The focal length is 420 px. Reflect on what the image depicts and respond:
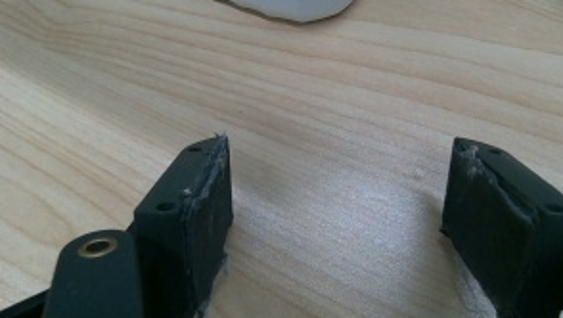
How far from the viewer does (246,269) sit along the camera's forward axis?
0.338 ft

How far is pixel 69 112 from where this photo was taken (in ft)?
0.423

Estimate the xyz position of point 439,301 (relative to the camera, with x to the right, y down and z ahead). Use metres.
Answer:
(0.038, 0.034, 0.097)

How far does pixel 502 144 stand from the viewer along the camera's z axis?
0.380 ft

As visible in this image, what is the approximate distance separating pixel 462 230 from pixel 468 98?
5.2 centimetres

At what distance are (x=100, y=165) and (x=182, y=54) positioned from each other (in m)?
0.044

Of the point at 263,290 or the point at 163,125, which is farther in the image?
the point at 163,125

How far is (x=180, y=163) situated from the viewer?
82 millimetres

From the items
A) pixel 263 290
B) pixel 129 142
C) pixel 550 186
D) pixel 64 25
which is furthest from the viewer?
pixel 64 25

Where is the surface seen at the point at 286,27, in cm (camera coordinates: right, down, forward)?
(0.2, -4.5, 14.1)

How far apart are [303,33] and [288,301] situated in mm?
87

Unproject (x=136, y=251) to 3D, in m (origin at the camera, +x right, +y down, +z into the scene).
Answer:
(-0.022, 0.014, 0.064)

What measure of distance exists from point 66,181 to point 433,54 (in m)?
0.117

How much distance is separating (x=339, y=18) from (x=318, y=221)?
0.074 meters

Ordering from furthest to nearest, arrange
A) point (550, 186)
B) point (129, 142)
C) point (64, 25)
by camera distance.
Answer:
point (64, 25)
point (129, 142)
point (550, 186)

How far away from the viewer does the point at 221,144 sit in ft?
0.300

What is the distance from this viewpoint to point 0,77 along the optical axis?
13.7cm

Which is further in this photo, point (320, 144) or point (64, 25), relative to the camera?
point (64, 25)

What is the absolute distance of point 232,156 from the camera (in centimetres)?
11.9

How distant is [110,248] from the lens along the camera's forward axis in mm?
64

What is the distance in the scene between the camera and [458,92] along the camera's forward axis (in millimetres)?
125

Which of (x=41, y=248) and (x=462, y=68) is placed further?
(x=462, y=68)
